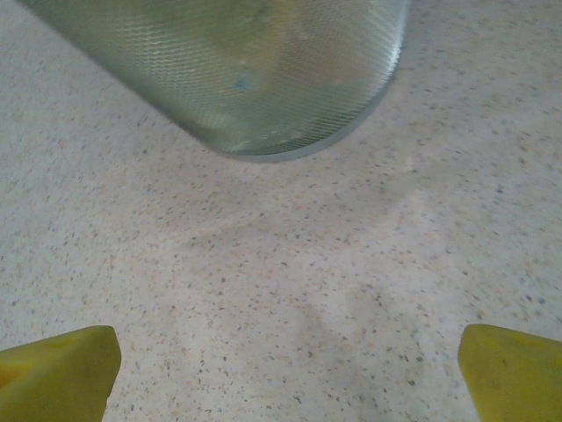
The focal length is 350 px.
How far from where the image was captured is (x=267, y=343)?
248 mm

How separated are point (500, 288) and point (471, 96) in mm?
143

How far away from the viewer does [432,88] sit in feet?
0.88

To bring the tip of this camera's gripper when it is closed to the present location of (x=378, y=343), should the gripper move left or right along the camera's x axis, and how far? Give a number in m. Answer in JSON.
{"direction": "right", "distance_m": 0.064}

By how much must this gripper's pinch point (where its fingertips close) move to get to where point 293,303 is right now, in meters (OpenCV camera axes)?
(0.007, 0.030, 0.158)

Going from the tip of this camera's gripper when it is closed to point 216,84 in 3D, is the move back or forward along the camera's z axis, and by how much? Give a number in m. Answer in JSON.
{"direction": "forward", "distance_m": 0.083}

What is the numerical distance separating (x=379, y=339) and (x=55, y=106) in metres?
0.38

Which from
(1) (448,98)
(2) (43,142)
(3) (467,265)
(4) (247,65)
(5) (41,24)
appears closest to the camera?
(4) (247,65)

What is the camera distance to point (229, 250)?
10.75 inches

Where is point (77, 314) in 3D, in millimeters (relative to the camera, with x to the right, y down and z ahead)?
(-174, 85, 290)

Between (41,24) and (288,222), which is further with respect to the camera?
(41,24)

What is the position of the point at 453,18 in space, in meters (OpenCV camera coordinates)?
(0.140, -0.161, 0.278)

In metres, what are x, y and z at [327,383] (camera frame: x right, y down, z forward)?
(0.031, 0.115, 0.232)

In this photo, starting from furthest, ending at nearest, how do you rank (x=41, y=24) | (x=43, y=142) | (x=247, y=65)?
(x=41, y=24)
(x=43, y=142)
(x=247, y=65)

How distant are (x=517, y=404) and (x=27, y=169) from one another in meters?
0.42

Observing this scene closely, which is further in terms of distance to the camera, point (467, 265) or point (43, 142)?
point (43, 142)

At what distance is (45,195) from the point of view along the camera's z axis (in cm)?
33.1

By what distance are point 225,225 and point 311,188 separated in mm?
75

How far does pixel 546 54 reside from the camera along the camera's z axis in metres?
0.25

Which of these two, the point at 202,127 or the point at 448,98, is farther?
the point at 448,98

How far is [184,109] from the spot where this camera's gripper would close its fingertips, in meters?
0.16

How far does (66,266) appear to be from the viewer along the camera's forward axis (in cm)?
30.5

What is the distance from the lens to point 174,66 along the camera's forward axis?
16.2 cm

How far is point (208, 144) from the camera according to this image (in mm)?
288

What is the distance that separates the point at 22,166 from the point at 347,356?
1.185ft

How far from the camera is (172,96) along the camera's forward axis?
0.19m

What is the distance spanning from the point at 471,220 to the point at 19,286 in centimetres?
38.4
